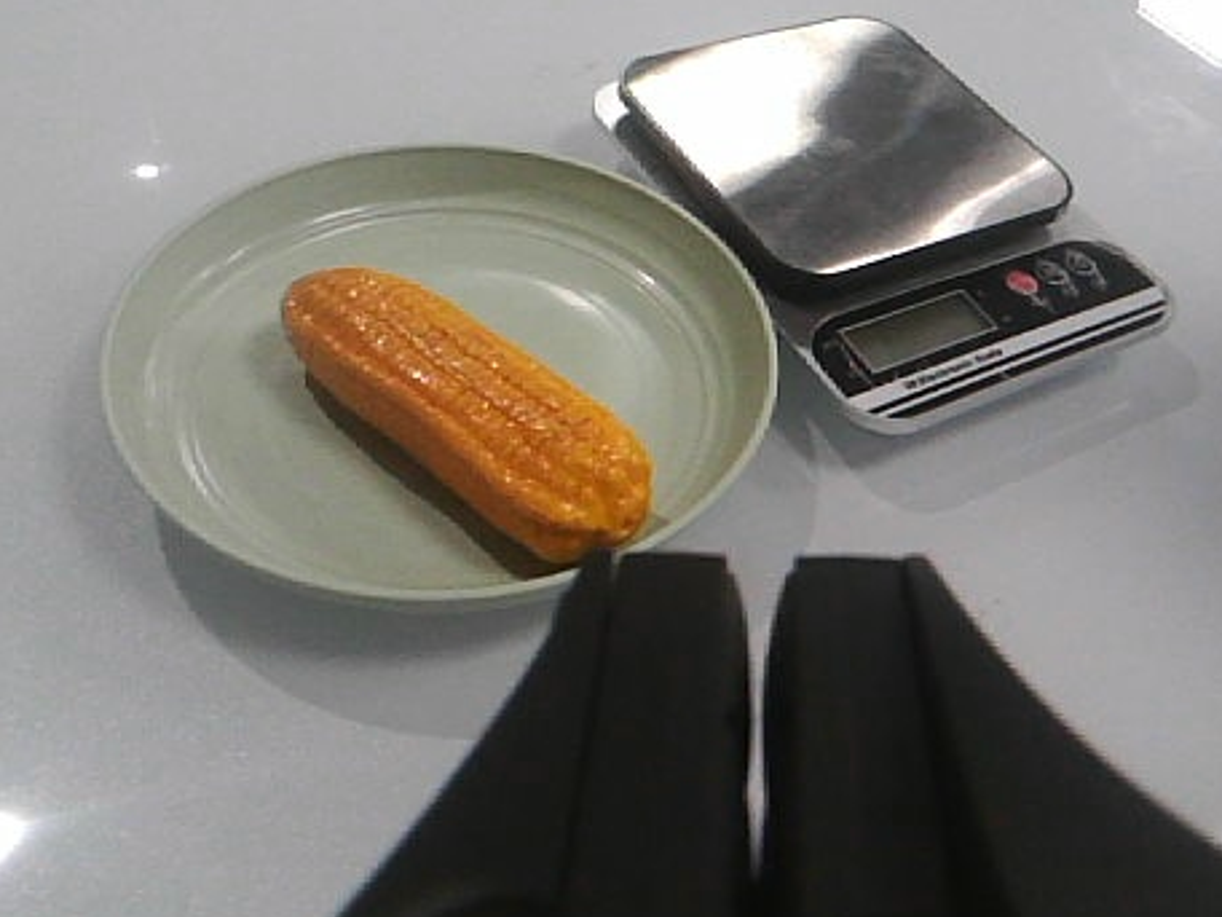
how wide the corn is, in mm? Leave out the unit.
43
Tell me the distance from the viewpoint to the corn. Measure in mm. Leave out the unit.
359
